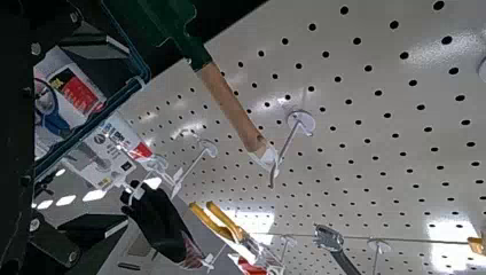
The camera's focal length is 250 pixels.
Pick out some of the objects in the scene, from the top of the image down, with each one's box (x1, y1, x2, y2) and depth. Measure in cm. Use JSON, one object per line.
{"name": "wooden handled green tool", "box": [104, 0, 267, 159], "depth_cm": 17.3}
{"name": "blue handled scissors", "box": [34, 78, 70, 138], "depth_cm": 26.7}
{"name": "metal pegboard hook", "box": [269, 110, 315, 189], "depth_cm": 29.5}
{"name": "metal pegboard hook", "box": [163, 139, 218, 199], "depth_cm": 40.1}
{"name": "black glove", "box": [120, 183, 191, 264], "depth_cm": 47.2}
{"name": "yellow handled pliers", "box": [189, 202, 246, 244], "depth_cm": 37.9}
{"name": "metal pegboard hook", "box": [280, 235, 297, 262], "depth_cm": 52.7}
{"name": "metal pegboard hook", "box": [368, 238, 392, 275], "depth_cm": 41.3}
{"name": "metal pegboard hook", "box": [199, 243, 227, 274], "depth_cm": 58.5}

